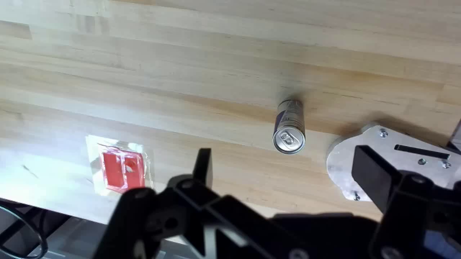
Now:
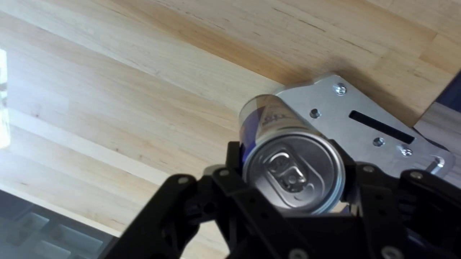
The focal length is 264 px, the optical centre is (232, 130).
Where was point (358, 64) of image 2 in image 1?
[391, 113]
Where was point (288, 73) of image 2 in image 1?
[342, 128]
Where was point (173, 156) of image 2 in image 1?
[270, 194]
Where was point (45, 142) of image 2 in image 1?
hidden
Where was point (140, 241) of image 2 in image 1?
on the gripper
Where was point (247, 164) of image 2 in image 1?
moved
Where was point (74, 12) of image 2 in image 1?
[194, 119]
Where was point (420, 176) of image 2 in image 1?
on the gripper
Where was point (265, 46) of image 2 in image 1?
[322, 114]
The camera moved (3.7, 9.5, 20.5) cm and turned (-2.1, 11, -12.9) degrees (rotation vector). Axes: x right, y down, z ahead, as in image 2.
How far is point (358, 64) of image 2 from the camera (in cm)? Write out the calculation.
Match in image 1: (391, 113)
Lens distortion: small
Without the rotation = (391, 113) rotated by (2.1, -11, 12.9) degrees = (330, 133)
Shift in y = 133 - 64 = 69 px
Pixels from centre = 133 - 130 = 3 px
Depth = (focal length * move down - pixels from centre * move ahead) / shift = (264 * 9.5 - 3 * 20.5) / 69 = (2508 - 61.5) / 69 = 2446.5 / 69 = 35.5 cm
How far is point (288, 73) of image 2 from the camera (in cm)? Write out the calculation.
Match in image 1: (342, 128)
Lens distortion: small
Without the rotation = (342, 128) rotated by (2.1, -11, 12.9) degrees = (286, 136)
Shift in y = 136 - 73 = 63 px
Pixels from centre = 136 - 130 = 6 px
Depth = (focal length * move down - pixels from centre * move ahead) / shift = (264 * 9.5 - 6 * 20.5) / 63 = (2508 - 123) / 63 = 2385 / 63 = 37.9 cm
